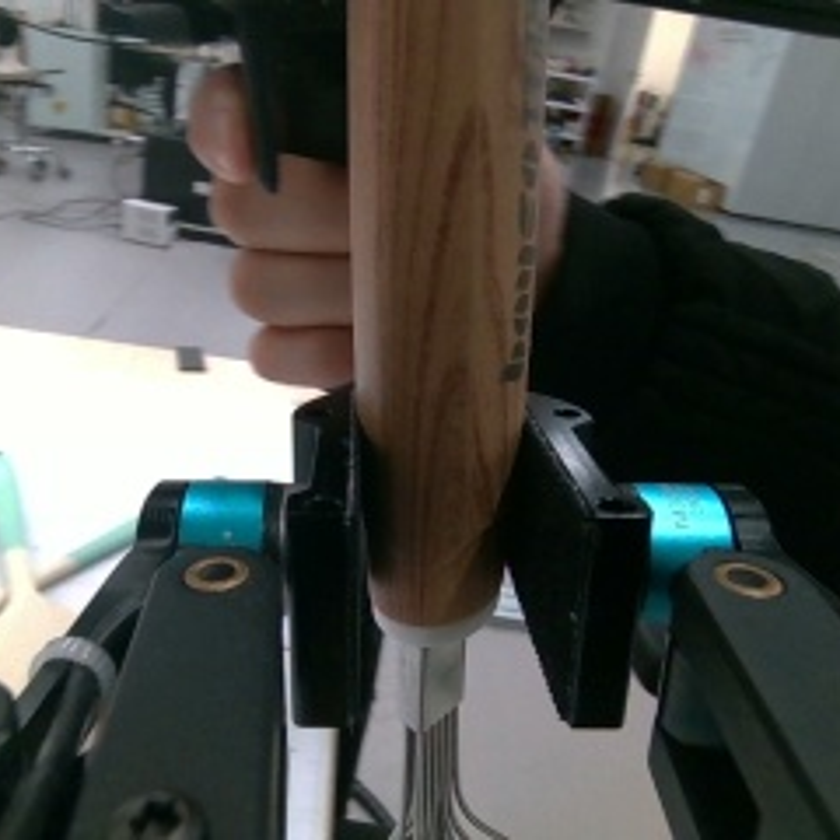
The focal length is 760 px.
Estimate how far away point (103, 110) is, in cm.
440.0
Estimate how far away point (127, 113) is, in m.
4.389
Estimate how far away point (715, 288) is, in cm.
25.4
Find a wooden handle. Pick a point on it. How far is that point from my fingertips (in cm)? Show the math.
Where the fingertips would meet: at (425, 468), depth ≈ 11.4 cm
Wooden handle: at (446, 54), depth ≈ 7.3 cm
Ahead = object depth − fingertip depth = 7.3 − 11.4 = -4.1 cm
Right of the fingertips ≈ -0.1 cm
Down from the fingertips ≈ -4.3 cm
Distance = √(ahead² + right² + down²) = √((-4.1)² + (-0.1)² + (-4.3)²) = 5.9 cm
